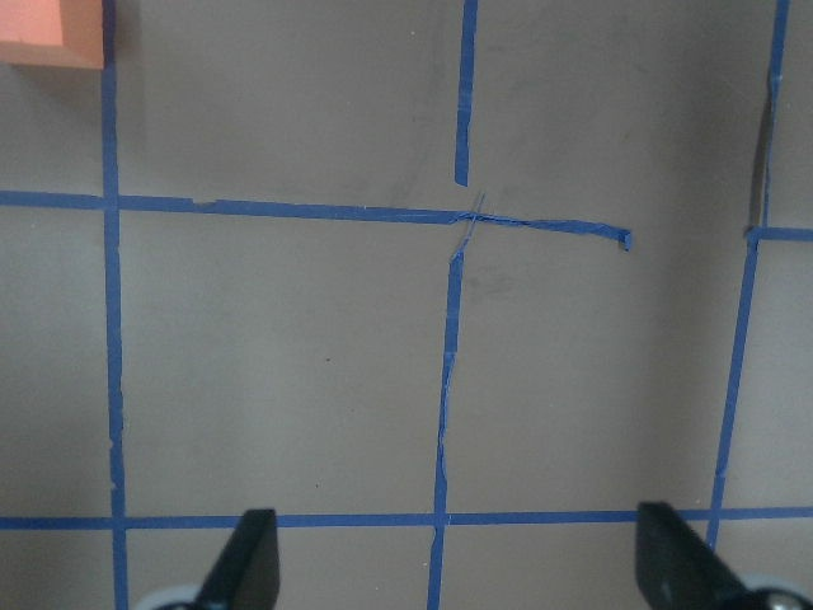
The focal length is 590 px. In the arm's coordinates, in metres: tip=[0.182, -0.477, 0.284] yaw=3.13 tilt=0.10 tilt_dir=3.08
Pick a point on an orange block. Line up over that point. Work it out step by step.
Orange block: at (43, 32)
Where the gripper would land: (386, 344)
Gap right in the picture ≈ -0.199 m
Gap up in the picture ≈ 0.202 m
Picture right, in the arm's axes = (cos(yaw), sin(yaw)) = (cos(3.13), sin(3.13)) = (-1.000, 0.012)
Picture up, in the arm's axes = (-sin(yaw), cos(yaw)) = (-0.012, -1.000)
Move = gap right × picture right + gap up × picture up = -0.199 × (-1.000, 0.012) + 0.202 × (-0.012, -1.000) = (0.197, -0.204) m
New position = tip + move = (0.182, -0.477) + (0.197, -0.204) = (0.379, -0.681) m
Length of the move = √(0.197² + (-0.204)²) = 0.284 m
Lined up already (within 0.02 m)? 0.284 ≥ 0.02, so no
